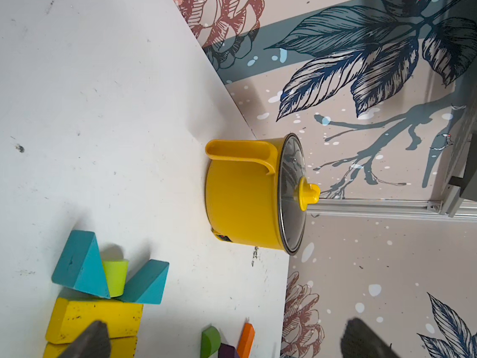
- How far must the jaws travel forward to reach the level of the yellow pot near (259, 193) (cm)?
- Still 27 cm.
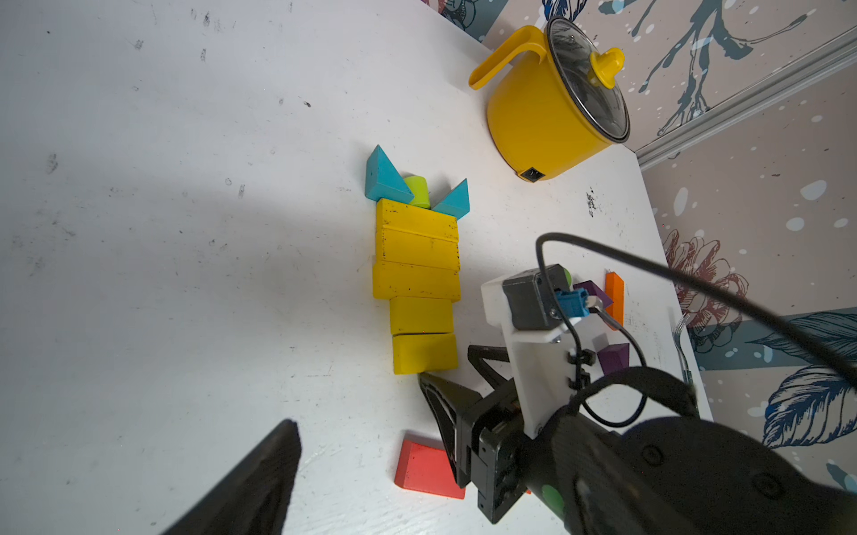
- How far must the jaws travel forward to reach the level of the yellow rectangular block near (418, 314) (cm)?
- Still 16 cm.
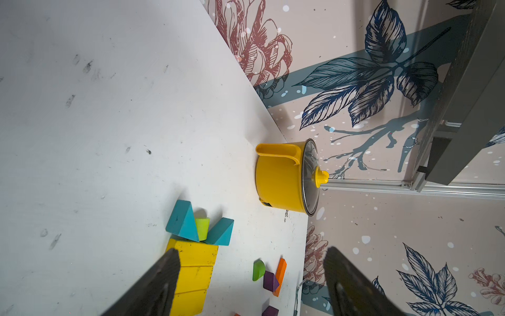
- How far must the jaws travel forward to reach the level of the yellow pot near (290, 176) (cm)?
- Still 26 cm.
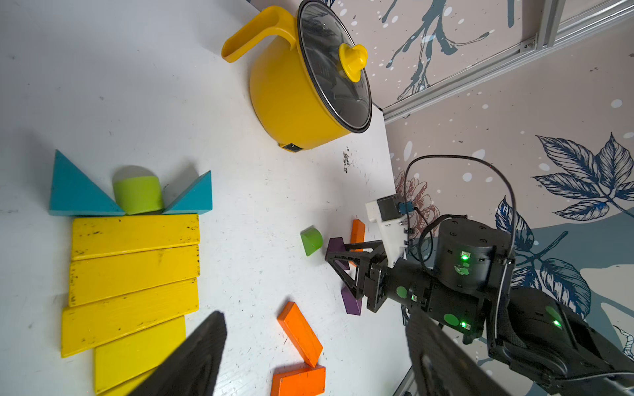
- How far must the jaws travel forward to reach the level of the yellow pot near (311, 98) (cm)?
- Still 23 cm.
